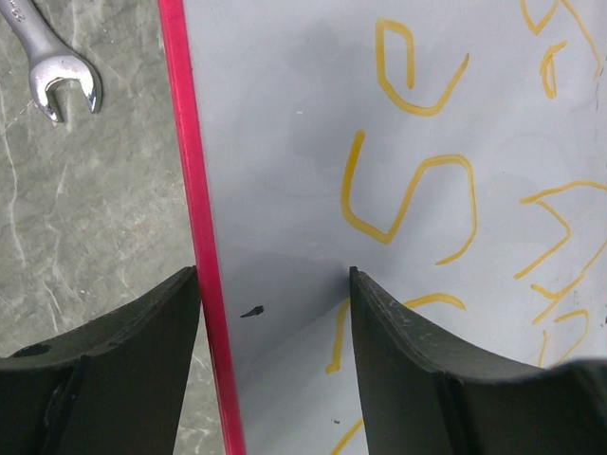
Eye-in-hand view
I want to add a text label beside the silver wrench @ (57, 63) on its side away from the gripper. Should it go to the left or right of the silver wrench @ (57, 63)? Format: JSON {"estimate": "left"}
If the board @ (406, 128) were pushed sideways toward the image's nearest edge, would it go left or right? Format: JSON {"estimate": "right"}
